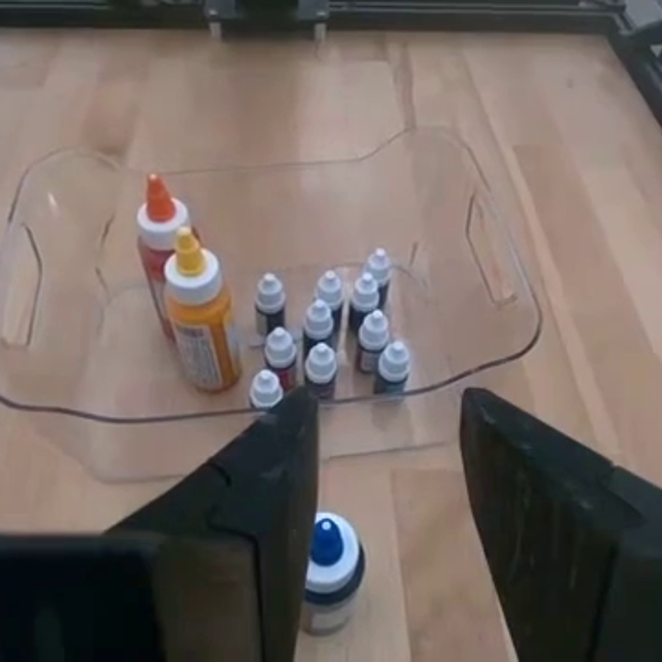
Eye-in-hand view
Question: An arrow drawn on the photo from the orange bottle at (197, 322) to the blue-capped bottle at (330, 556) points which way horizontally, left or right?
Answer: Right

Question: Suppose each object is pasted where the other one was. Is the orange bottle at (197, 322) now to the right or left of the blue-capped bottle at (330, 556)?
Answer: Right

